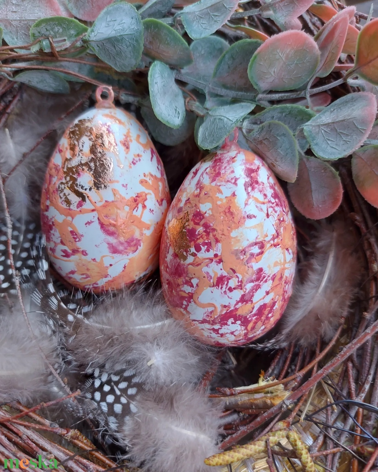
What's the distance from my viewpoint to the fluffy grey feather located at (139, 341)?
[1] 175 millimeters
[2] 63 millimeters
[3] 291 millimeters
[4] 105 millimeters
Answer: 1
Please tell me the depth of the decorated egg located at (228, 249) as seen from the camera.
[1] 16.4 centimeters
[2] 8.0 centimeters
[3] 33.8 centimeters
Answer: 1
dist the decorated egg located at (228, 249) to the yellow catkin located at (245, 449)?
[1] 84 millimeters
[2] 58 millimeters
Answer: 2
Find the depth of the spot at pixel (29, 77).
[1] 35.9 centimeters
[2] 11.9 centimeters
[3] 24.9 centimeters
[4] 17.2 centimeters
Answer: 4
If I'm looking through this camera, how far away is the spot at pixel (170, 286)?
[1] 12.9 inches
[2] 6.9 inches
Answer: 2
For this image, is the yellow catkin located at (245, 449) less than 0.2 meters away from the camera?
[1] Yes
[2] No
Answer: 1
